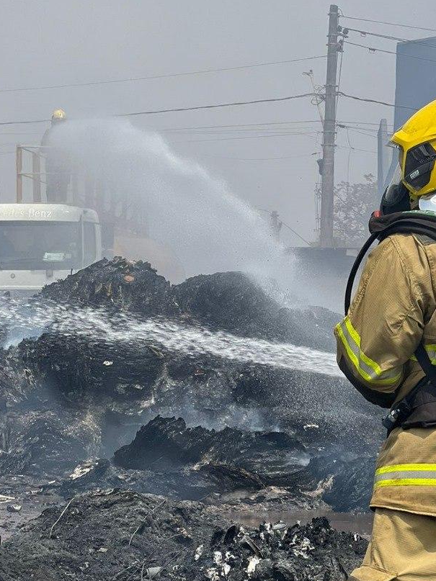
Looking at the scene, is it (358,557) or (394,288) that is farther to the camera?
(358,557)

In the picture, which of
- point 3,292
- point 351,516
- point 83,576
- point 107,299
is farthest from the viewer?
point 3,292

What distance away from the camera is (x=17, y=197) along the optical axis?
80.3ft

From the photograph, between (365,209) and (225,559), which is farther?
(365,209)

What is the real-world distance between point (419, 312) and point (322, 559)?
166 cm

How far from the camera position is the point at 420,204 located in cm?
269

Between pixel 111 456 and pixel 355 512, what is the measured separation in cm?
257

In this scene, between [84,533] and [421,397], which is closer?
[421,397]

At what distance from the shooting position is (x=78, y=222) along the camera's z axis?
14015 millimetres

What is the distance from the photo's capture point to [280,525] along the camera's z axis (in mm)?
4228

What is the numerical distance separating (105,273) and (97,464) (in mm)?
3342

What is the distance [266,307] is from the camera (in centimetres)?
1094

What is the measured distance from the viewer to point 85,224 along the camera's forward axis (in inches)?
558

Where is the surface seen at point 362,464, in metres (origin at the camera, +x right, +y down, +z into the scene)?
(1.20, 1.45, 7.63)

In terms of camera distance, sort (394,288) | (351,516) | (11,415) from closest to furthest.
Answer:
(394,288) → (351,516) → (11,415)

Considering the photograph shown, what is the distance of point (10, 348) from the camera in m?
9.45

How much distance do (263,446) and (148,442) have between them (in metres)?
0.99

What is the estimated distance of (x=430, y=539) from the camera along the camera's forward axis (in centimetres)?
241

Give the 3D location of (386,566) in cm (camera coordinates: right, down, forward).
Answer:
(44, 73, 240)

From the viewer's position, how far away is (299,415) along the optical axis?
8463 millimetres

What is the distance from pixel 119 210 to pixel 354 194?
2886 centimetres

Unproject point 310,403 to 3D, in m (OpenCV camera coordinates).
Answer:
(0.86, 1.06, 8.63)

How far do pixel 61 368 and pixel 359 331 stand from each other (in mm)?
6869
